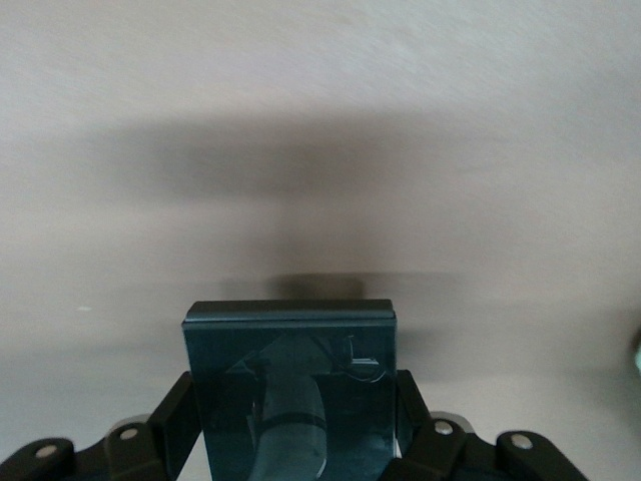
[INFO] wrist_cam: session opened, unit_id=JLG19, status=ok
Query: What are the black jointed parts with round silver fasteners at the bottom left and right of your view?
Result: They look like the linkages of my own gripper.
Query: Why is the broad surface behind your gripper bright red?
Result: It isn't red; it's pale grey-white.
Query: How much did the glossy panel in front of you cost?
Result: I can't tell its price from the photo.
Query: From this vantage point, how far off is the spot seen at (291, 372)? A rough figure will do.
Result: 134mm
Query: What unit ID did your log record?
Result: Unit ID JLG19.
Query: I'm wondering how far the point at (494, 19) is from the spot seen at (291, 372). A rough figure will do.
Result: 136mm
